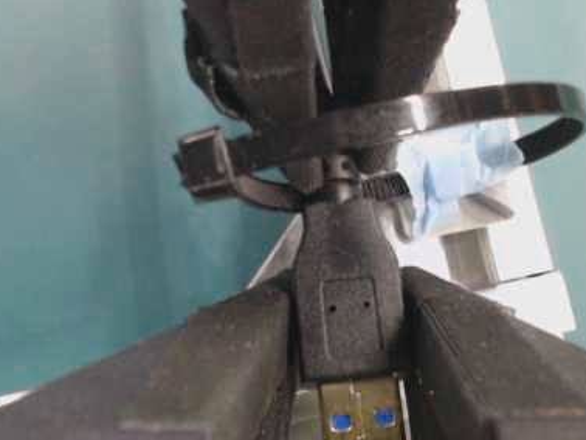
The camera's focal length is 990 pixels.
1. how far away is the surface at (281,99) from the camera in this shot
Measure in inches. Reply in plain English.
Along the camera's viewing axis, the surface at (281,99) is 4.4 inches out.
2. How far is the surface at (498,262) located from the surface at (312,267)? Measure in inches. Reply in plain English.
Going straight from the surface at (498,262) to the surface at (312,267) covers 2.1 inches.
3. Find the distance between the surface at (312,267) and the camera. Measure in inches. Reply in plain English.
By my estimate, the surface at (312,267) is 4.8 inches from the camera.
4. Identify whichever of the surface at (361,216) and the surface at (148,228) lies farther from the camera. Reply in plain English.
Out of the surface at (361,216) and the surface at (148,228), the one further from the camera is the surface at (148,228).
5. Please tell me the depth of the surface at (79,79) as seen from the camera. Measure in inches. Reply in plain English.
From the lens, the surface at (79,79) is about 7.9 inches away.
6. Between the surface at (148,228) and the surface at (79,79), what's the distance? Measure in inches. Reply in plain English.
The straight-line distance between the surface at (148,228) and the surface at (79,79) is 1.3 inches.
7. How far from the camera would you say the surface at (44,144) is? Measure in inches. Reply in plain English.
Measured from the camera, the surface at (44,144) is 7.8 inches away.
